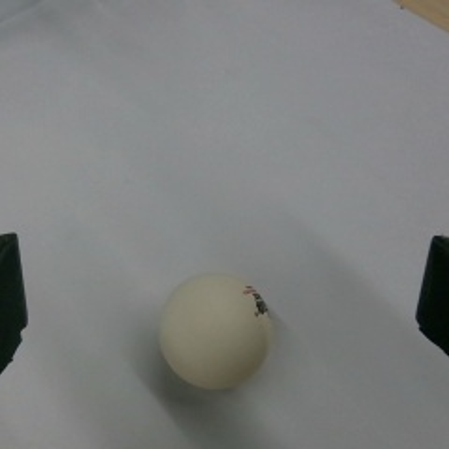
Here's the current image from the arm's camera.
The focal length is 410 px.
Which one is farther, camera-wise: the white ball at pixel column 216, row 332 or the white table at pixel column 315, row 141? white table
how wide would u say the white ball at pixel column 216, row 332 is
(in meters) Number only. 0.04
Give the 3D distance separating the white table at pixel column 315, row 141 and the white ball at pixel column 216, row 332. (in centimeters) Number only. 13
